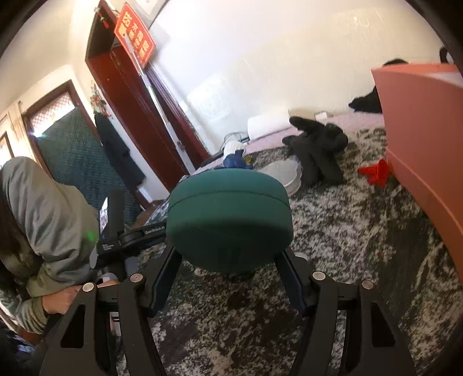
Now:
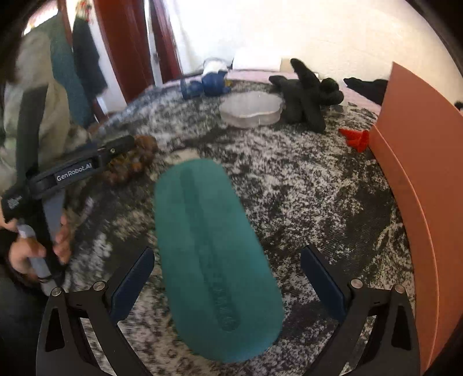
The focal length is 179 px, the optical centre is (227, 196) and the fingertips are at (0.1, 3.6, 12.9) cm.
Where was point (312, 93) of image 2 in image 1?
[322, 143]
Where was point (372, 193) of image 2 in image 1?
[403, 228]
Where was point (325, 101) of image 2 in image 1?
[333, 148]
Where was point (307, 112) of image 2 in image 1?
[321, 167]
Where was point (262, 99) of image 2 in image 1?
[281, 170]
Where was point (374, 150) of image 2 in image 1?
[396, 175]
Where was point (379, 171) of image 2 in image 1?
[407, 196]
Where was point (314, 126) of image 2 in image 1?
[332, 180]
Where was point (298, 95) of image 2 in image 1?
[310, 151]
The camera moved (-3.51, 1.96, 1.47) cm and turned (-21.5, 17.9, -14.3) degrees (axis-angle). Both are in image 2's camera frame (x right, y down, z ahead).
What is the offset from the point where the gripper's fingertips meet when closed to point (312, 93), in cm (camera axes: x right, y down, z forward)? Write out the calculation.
Match in image 1: (322, 143)
Lens distortion: too large to triangulate
Estimated depth ≈ 21.1 cm
Right of the camera ≈ 12.5 cm
Down from the camera ≈ -15.2 cm
Offset = (right, down, depth) - fingertips = (12.5, -15.2, 21.1) - (0.1, 3.6, 12.9) = (12.4, -18.8, 8.2) cm
Would the fingertips close on that exact spot? no
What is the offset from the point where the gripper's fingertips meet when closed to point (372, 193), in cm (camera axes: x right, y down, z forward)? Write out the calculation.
Match in image 1: (403, 228)
Lens distortion: too large to triangulate
Estimated depth ≈ 14.7 cm
Right of the camera ≈ 15.6 cm
Down from the camera ≈ -0.3 cm
Offset = (right, down, depth) - fingertips = (15.6, -0.3, 14.7) - (0.1, 3.6, 12.9) = (15.5, -3.9, 1.8) cm
Would the fingertips close on that exact spot? no
